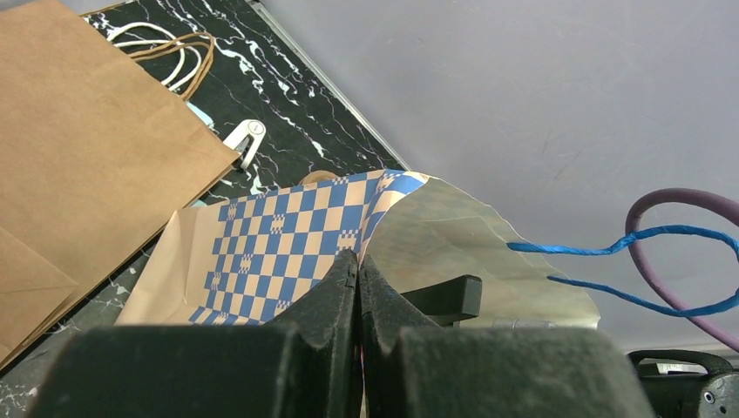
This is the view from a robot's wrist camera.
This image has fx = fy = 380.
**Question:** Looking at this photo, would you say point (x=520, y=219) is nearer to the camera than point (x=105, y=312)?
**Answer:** nope

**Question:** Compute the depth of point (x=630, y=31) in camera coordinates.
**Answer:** 43.2 cm

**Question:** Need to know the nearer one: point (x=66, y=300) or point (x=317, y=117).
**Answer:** point (x=66, y=300)

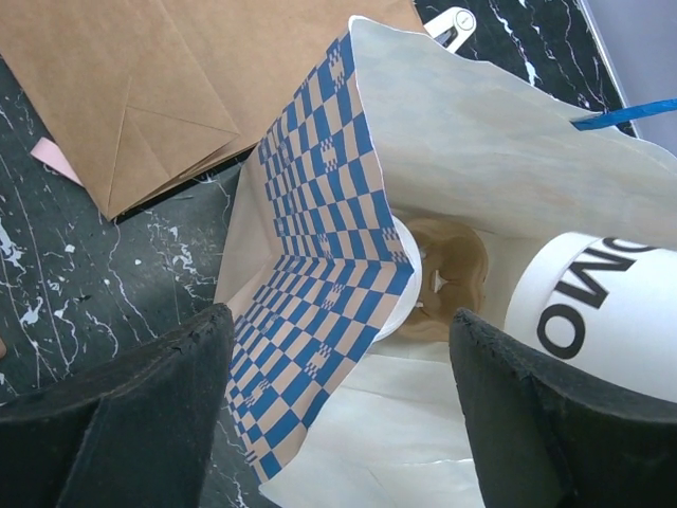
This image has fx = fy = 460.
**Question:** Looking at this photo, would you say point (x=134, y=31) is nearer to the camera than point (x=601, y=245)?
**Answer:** nope

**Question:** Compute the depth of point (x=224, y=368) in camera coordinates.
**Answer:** 13.6 cm

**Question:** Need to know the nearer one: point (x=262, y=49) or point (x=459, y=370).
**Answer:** point (x=459, y=370)

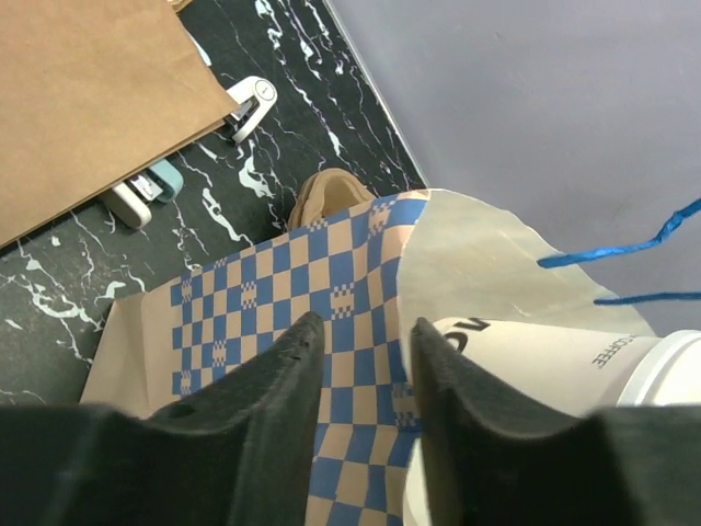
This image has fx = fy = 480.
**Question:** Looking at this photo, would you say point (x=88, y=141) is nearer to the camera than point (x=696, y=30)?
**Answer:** yep

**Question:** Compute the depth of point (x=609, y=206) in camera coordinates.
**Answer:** 54.9 cm

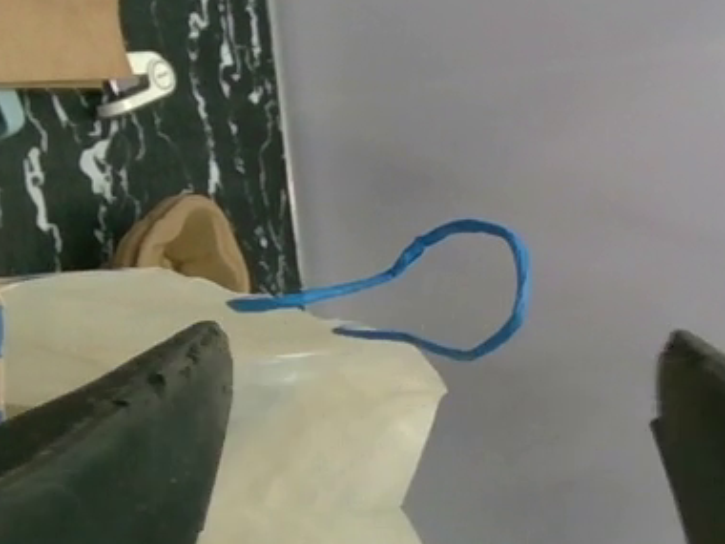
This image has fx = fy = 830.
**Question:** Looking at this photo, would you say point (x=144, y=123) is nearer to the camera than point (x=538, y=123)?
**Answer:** yep

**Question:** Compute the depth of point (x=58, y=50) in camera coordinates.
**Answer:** 49.5 cm

